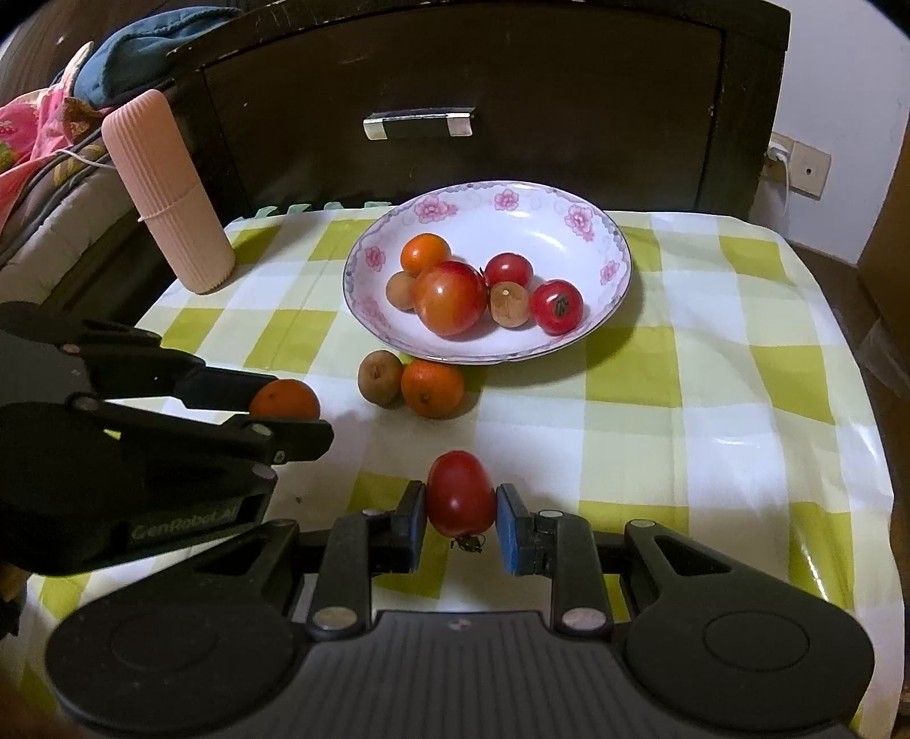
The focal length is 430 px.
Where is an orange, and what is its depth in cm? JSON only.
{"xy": [433, 388], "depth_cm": 21.7}
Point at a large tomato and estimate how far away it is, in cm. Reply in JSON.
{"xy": [450, 300], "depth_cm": 23.2}
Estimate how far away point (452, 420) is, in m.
0.23
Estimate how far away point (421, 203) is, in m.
0.31
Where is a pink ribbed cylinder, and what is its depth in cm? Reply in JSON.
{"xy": [165, 194], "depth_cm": 24.4}
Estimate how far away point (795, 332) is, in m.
0.22
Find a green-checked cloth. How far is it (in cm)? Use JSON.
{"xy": [711, 370], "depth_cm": 21.9}
